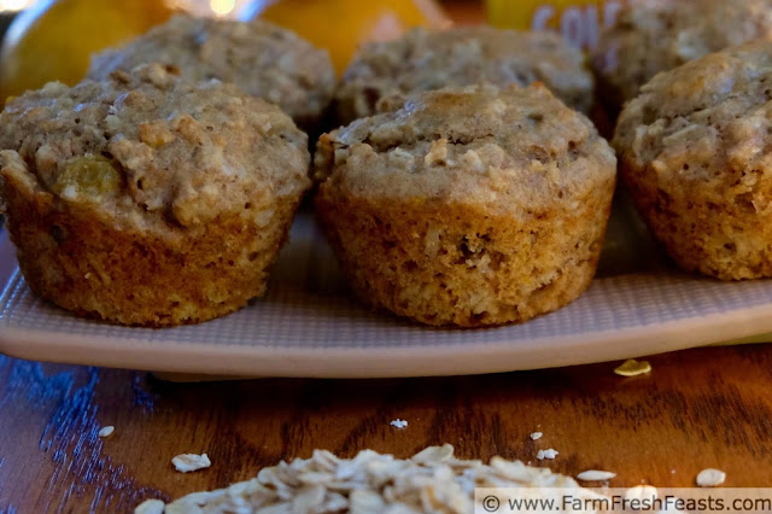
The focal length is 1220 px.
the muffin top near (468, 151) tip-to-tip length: 71 millimetres
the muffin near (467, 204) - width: 69 millimetres
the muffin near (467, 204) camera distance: 277 millimetres
